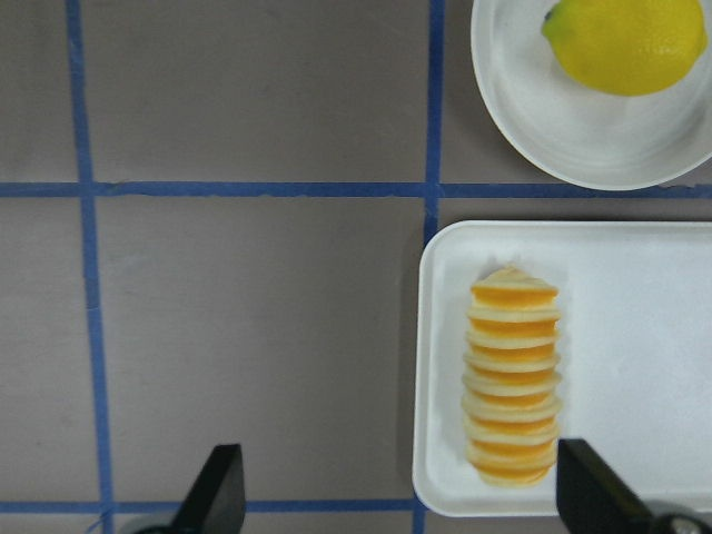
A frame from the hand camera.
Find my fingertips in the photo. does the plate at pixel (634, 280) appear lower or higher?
Higher.
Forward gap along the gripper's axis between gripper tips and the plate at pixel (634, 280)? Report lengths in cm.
Around 21.7 cm.
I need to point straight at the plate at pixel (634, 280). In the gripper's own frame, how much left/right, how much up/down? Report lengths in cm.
18.8 cm right and 2.8 cm up.
